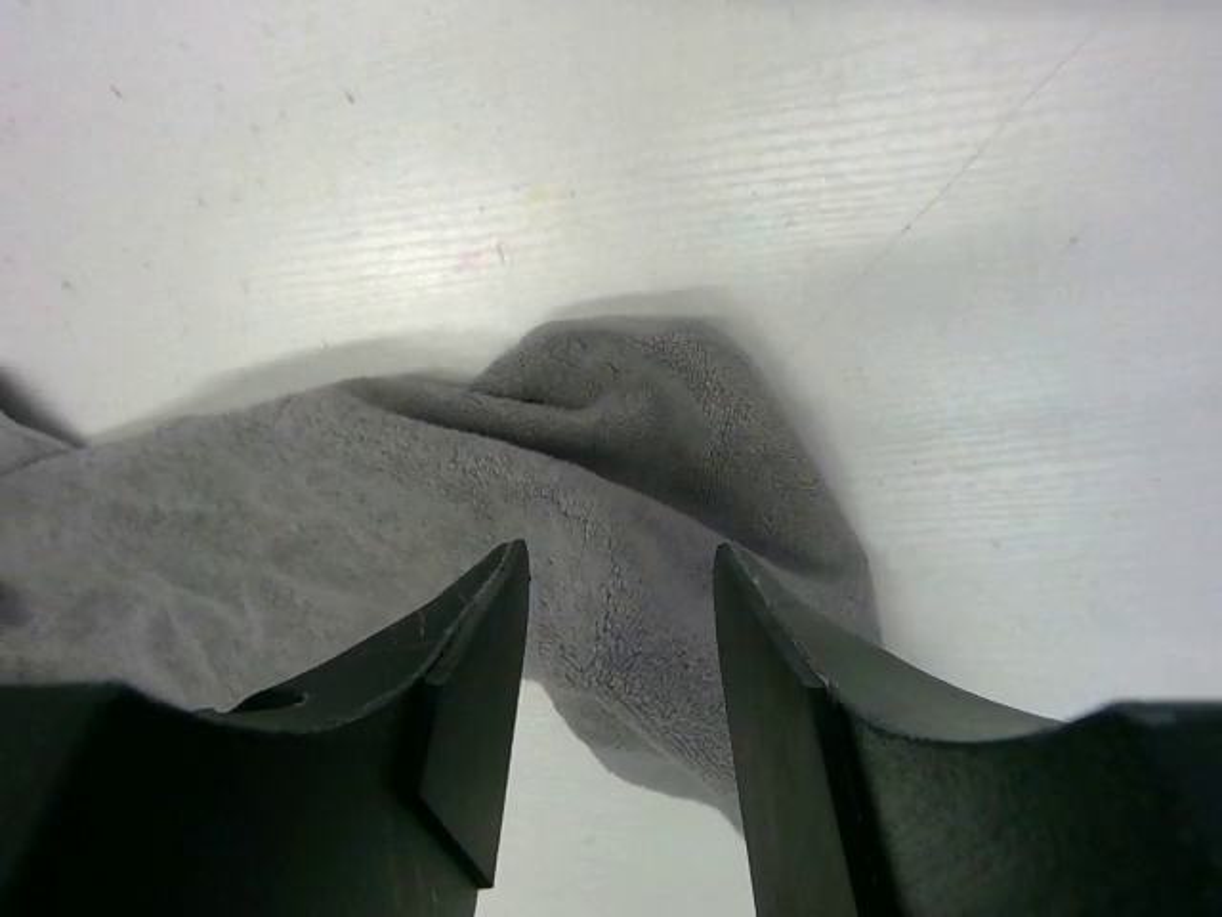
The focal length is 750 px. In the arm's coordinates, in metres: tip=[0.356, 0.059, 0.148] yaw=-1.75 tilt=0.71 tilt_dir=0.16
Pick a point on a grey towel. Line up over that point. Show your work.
Grey towel: at (197, 558)
Going straight down, the gripper lands at: (714, 451)
Gap right in the image: about -0.233 m
Gap up in the image: about -0.062 m
Image right, in the arm's axes = (cos(yaw), sin(yaw)) = (cos(-1.75), sin(-1.75)) = (-0.178, -0.984)
Image up, in the arm's axes = (-sin(yaw), cos(yaw)) = (0.984, -0.178)
Move = gap right * image right + gap up * image up = -0.233 * (-0.178, -0.984) + (-0.062) * (0.984, -0.178) = (-0.020, 0.240) m
New position = tip + move = (0.356, 0.059) + (-0.020, 0.240) = (0.336, 0.299) m
Distance to move = sqrt((-0.020)^2 + 0.240^2) = 0.241 m
Lined up already (within 0.02 m)? 0.241 >= 0.02, so no
